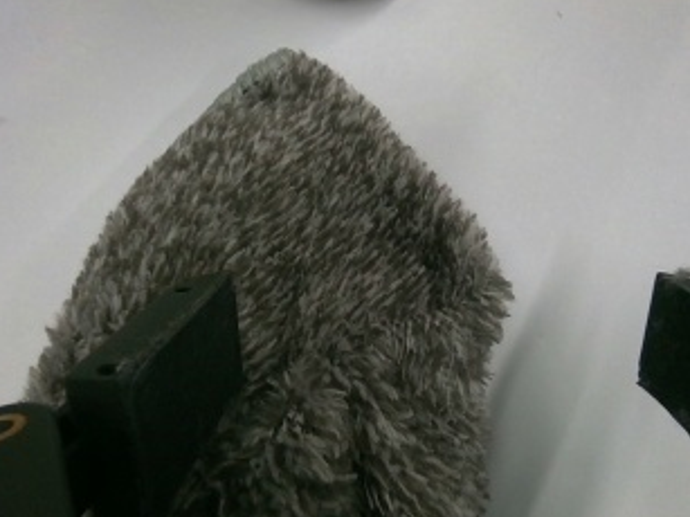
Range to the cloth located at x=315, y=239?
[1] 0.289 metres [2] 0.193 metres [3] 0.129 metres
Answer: 3
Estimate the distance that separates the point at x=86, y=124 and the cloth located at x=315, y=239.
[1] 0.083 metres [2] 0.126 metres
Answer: 1
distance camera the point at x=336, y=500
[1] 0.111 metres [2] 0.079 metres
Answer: 2
